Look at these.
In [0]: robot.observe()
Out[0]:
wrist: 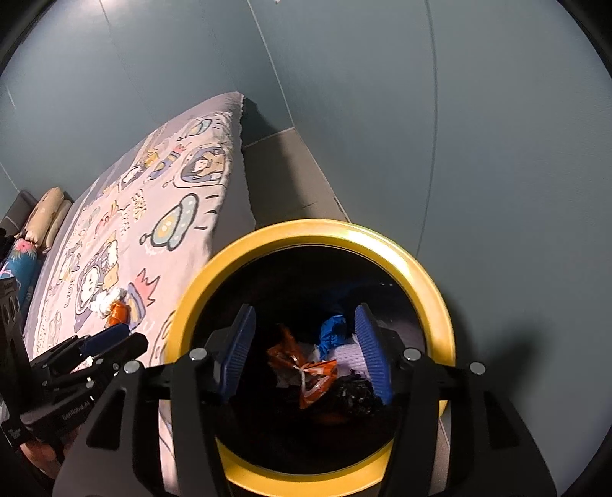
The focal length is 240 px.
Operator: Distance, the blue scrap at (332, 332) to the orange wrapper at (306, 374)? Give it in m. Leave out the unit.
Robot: 0.083
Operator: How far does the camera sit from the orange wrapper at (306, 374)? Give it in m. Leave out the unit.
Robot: 0.328
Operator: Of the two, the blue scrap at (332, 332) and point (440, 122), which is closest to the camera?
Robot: point (440, 122)
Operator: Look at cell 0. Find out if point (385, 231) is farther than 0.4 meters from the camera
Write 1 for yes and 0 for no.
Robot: 1
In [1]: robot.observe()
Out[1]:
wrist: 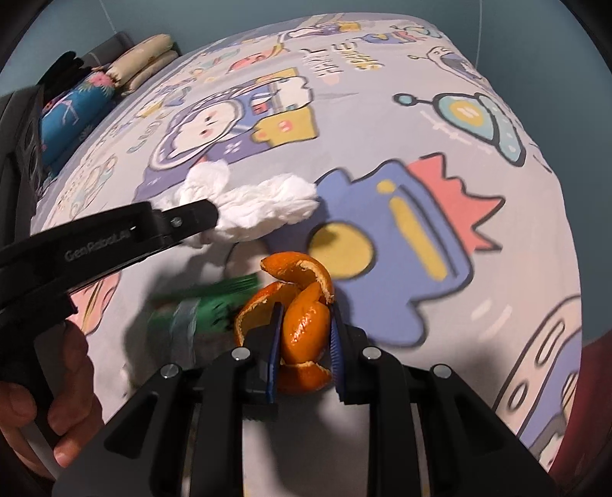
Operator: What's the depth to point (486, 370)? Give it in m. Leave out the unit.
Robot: 0.093
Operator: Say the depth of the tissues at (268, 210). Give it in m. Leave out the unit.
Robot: 0.134
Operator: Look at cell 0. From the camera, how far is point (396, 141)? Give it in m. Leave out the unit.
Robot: 0.312
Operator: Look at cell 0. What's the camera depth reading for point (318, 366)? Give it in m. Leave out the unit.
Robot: 0.334
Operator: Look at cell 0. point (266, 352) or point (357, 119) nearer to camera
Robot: point (266, 352)
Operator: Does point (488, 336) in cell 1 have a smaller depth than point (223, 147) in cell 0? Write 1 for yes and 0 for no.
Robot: 1
